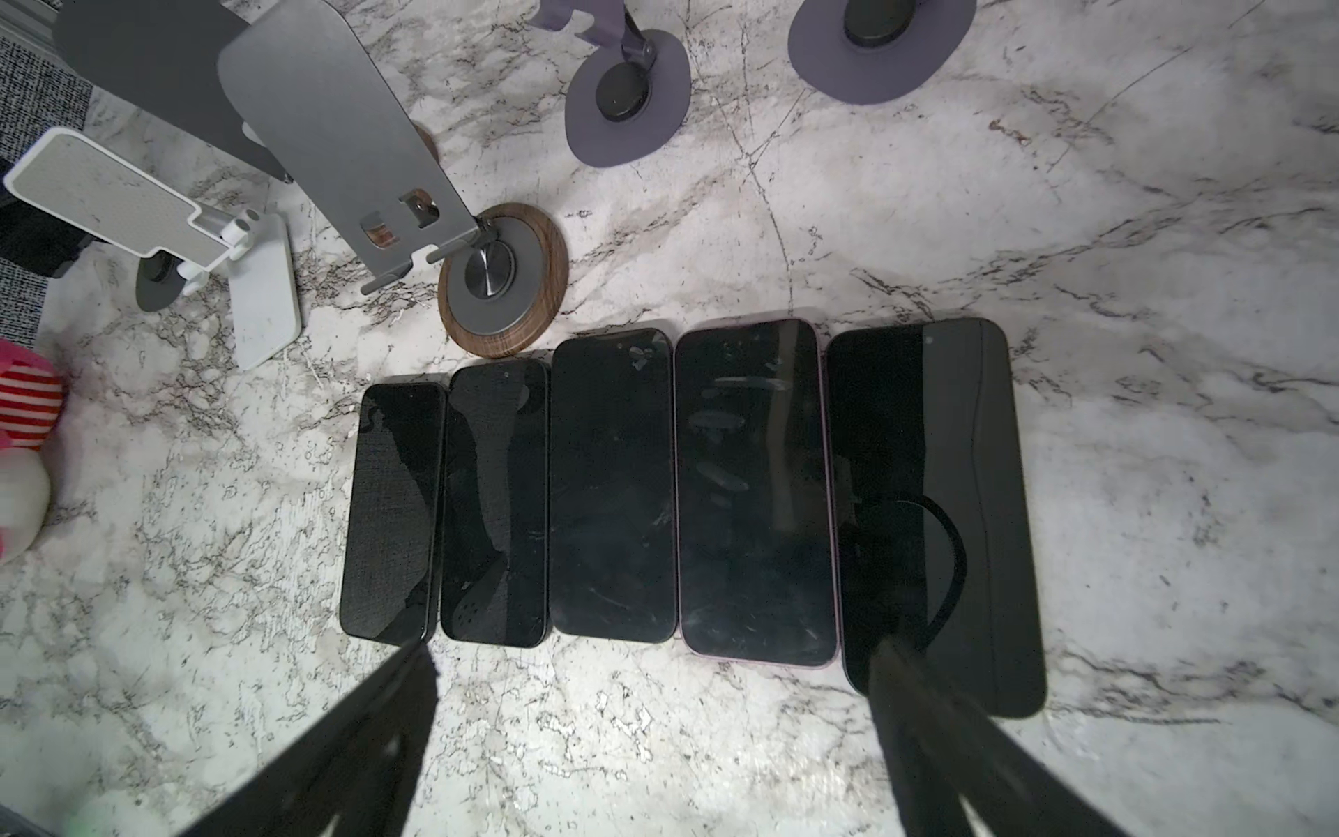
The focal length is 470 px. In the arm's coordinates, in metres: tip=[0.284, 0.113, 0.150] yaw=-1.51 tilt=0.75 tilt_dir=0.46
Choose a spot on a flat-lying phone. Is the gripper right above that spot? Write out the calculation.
Flat-lying phone: at (923, 423)
Going straight down, the gripper lands at: (740, 579)
Gap right in the image ≈ 0.080 m
Gap up in the image ≈ 0.062 m
Image right, in the arm's axes = (cos(yaw), sin(yaw)) = (cos(-1.51), sin(-1.51)) = (0.061, -0.998)
Image up, in the arm's axes = (-sin(yaw), cos(yaw)) = (0.998, 0.061)
Move = gap right * image right + gap up * image up = 0.080 * (0.061, -0.998) + 0.062 * (0.998, 0.061) = (0.067, -0.076) m
New position = tip + move = (0.284, 0.113) + (0.067, -0.076) = (0.351, 0.037) m
Length of the move = sqrt(0.067^2 + (-0.076)^2) = 0.101 m
Lined up (within 0.02 m)? 0.101 >= 0.02, so no
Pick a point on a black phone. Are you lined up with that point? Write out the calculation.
Black phone: at (388, 594)
Going straight down, the gripper lands at: (740, 579)
Gap right in the image ≈ -0.212 m
Gap up in the image ≈ -0.017 m
Image right, in the arm's axes = (cos(yaw), sin(yaw)) = (cos(-1.51), sin(-1.51)) = (0.061, -0.998)
Image up, in the arm's axes = (-sin(yaw), cos(yaw)) = (0.998, 0.061)
Move = gap right * image right + gap up * image up = -0.212 * (0.061, -0.998) + (-0.017) * (0.998, 0.061) = (-0.030, 0.211) m
New position = tip + move = (0.284, 0.113) + (-0.030, 0.211) = (0.254, 0.324) m
Length of the move = sqrt((-0.030)^2 + 0.211^2) = 0.213 m
Lined up (within 0.02 m)? 0.213 >= 0.02, so no
